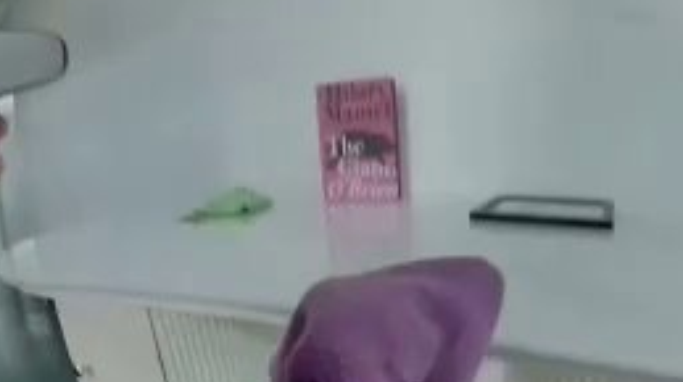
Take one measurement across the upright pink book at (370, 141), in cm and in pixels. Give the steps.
Real size ≈ 16.3 cm
Edges: (321, 145), (402, 140)
Size in pixels = √((402 - 321)² + (145 - 140)²) = 81 px
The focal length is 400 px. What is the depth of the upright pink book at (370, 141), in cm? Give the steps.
Depth = focal length × real size / size in pixels = 400 × 16.3 / 81 = 80.5 cm
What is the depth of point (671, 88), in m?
0.55
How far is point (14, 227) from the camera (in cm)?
226.5
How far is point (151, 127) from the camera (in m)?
1.21
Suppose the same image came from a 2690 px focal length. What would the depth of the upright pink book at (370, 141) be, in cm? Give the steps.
Depth = focal length × real size / size in pixels = 2690 × 16.3 / 81 = 541.3 cm
